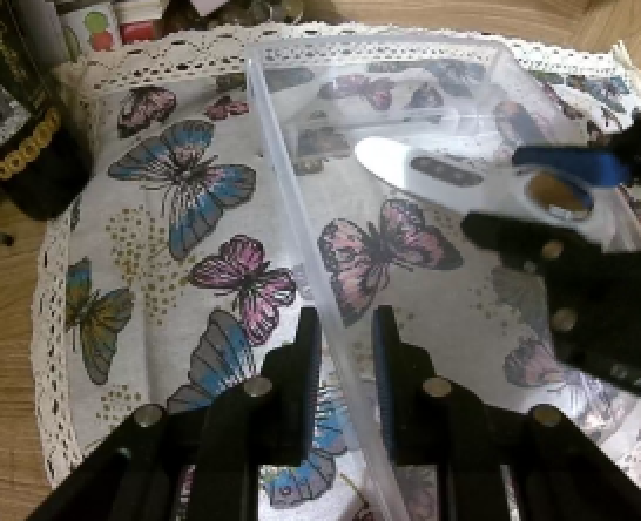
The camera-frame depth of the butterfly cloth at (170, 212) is 19 centimeters.
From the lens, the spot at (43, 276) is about 17 centimeters away.
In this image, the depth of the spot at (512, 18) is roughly 33 centimeters.
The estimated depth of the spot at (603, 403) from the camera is 15 centimeters.
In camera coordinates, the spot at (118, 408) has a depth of 14 centimeters.
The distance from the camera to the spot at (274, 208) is 20 centimeters.
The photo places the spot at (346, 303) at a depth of 18 centimeters.
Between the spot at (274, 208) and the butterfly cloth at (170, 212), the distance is 6 centimeters.
